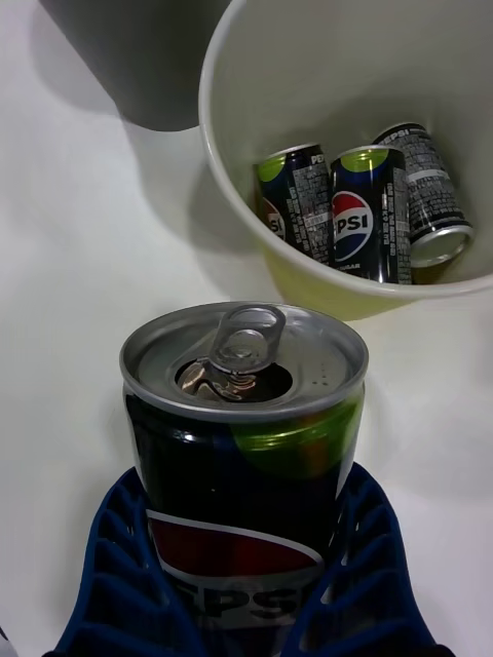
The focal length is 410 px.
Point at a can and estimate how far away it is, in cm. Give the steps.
Position in the image: (370, 195)
Endpoints: (333, 217), (405, 214)
Size in the image = sqrt((405 - 333)^2 + (217 - 214)^2) = 72 px
Real size ≈ 4.9 cm
Depth = focal length * real size / size in the image = 410 * 4.9 / 72 = 27.9 cm
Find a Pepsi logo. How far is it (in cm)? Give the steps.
Position in the image: (353, 222)
Endpoints: (352, 192), (355, 254)
Size in the image = sqrt((355 - 352)^2 + (254 - 192)^2) = 62 px
Real size ≈ 4.1 cm
Depth = focal length * real size / size in the image = 410 * 4.1 / 62 = 27.1 cm
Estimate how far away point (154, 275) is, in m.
0.425
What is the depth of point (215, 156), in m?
0.194
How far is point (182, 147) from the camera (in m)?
0.442
